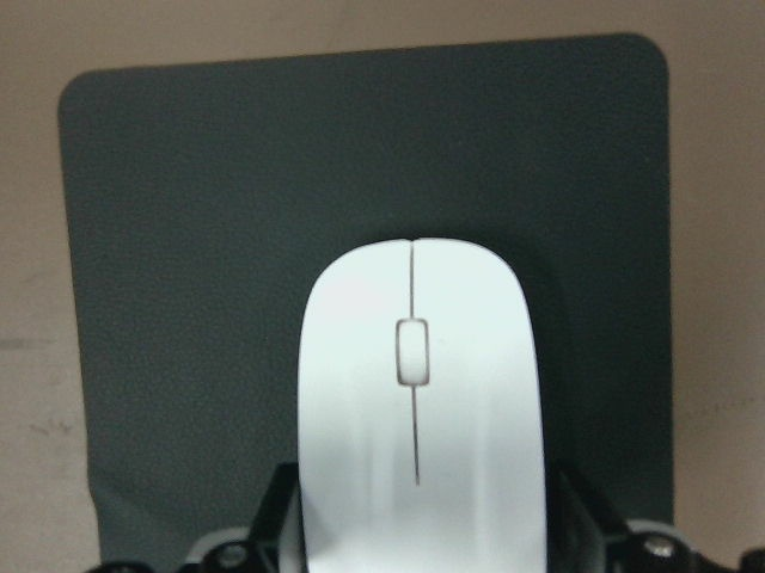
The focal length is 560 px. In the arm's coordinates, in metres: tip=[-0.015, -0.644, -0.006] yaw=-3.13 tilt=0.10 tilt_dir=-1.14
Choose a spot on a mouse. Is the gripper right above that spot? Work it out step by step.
Mouse: pixel (421, 454)
Spot straight below the gripper: (426, 487)
Offset right in the picture ≈ -0.002 m
Offset up in the picture ≈ 0.021 m
Picture right, in the arm's axes = (cos(yaw), sin(yaw)) = (cos(-3.13), sin(-3.13)) = (-1.000, -0.012)
Picture up, in the arm's axes = (-sin(yaw), cos(yaw)) = (0.012, -1.000)
Move = offset right × picture right + offset up × picture up = -0.002 × (-1.000, -0.012) + 0.021 × (0.012, -1.000) = (0.002, -0.021) m
New position = tip + move = (-0.015, -0.644) + (0.002, -0.021) = (-0.013, -0.665) m
Distance to move = √(0.002² + (-0.021)²) = 0.021 m
Lined up (within 0.02 m)? 0.021 ≥ 0.02, so no
